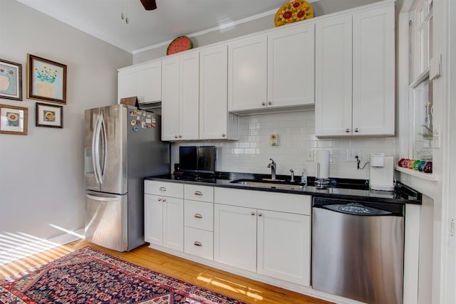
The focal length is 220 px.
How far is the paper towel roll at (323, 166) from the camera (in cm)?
221.7
